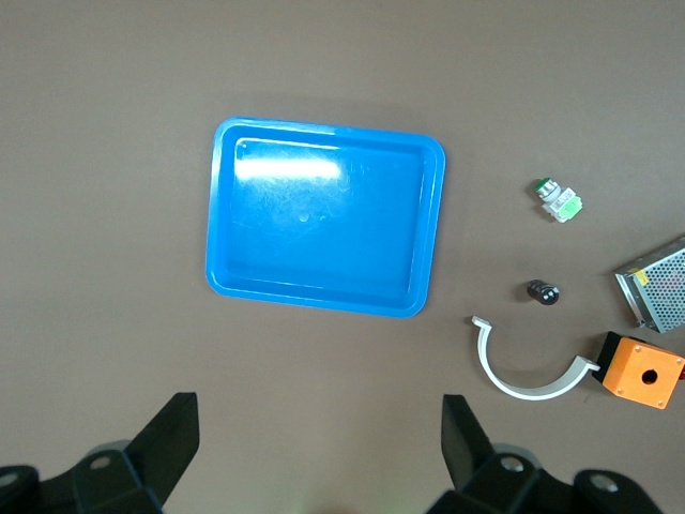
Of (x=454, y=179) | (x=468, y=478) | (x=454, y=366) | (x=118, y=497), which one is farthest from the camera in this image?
(x=454, y=366)

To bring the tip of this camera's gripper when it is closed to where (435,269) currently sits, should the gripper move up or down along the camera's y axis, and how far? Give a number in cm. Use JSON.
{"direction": "up", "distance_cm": 5.1}

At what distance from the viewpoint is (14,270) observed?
675 millimetres

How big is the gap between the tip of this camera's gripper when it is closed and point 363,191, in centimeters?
48.7

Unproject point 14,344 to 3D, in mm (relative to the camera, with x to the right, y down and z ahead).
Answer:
(-560, 139, 694)

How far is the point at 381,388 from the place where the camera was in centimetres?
66.4

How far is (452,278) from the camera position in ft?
2.07

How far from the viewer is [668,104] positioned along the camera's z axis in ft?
1.89

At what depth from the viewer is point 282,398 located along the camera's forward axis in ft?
2.22

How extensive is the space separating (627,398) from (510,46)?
559 millimetres

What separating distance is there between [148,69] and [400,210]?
0.43m

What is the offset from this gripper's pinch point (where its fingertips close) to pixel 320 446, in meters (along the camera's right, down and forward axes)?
(-0.032, 0.243, 0.521)

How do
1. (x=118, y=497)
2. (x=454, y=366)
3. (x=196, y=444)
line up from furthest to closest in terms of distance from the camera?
(x=454, y=366) > (x=196, y=444) > (x=118, y=497)

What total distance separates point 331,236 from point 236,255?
0.15 meters

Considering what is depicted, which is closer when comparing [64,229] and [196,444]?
[196,444]

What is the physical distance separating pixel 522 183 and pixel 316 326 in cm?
37.7

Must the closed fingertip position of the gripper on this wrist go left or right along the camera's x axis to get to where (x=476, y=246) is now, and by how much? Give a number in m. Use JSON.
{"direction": "right", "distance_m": 0.207}

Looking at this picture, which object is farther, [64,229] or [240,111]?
[64,229]

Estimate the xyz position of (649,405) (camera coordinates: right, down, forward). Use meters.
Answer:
(0.470, 0.222, 0.637)

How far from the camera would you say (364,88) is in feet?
1.97

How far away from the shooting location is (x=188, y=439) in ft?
0.47

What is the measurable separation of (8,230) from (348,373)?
0.60 metres

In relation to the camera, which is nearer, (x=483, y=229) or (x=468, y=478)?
(x=468, y=478)

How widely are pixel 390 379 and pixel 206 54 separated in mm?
568

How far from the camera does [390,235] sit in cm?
62.7

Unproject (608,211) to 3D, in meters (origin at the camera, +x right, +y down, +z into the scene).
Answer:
(0.384, -0.073, 0.602)

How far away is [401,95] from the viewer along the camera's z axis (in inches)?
23.51
